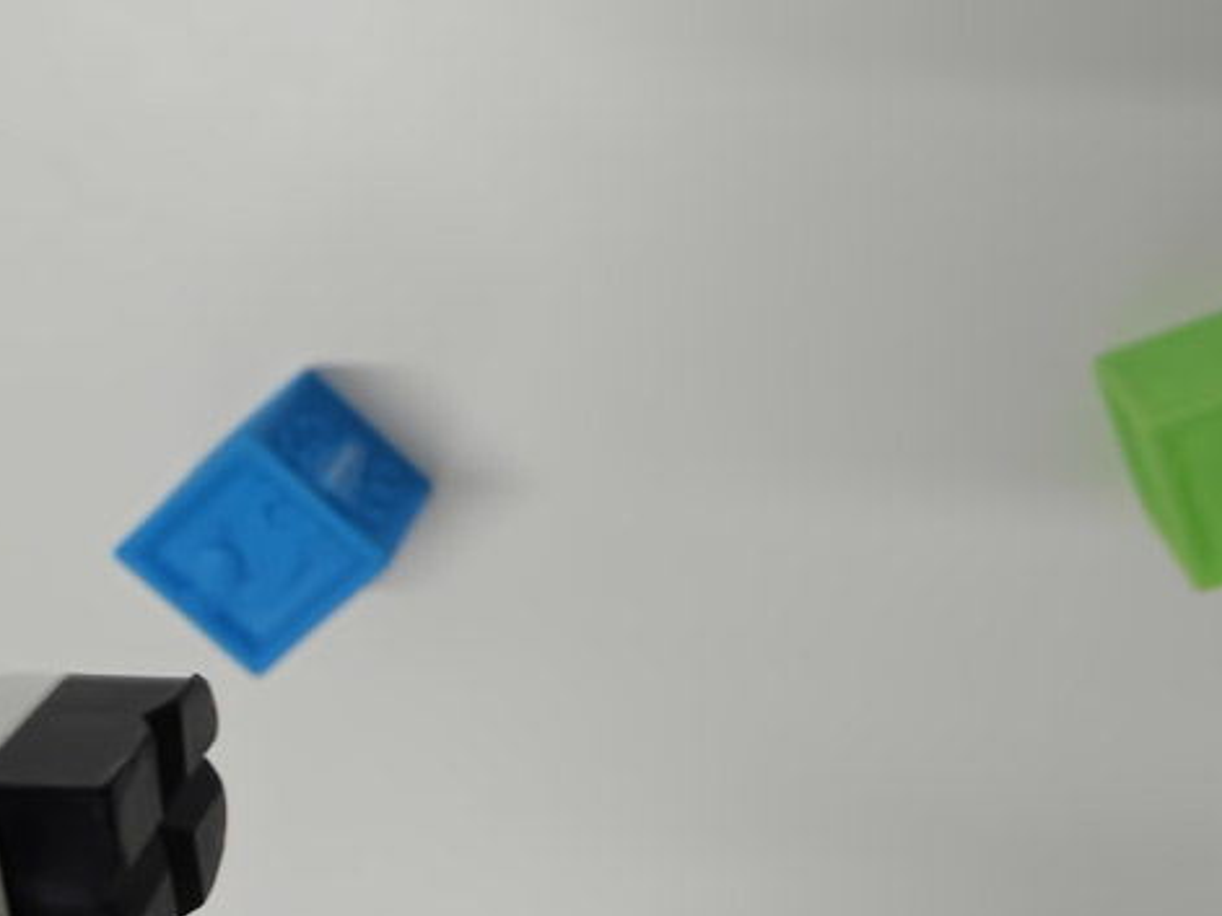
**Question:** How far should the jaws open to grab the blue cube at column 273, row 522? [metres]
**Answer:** ~0.074 m.

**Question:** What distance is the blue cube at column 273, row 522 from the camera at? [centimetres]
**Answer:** ~36.3 cm.

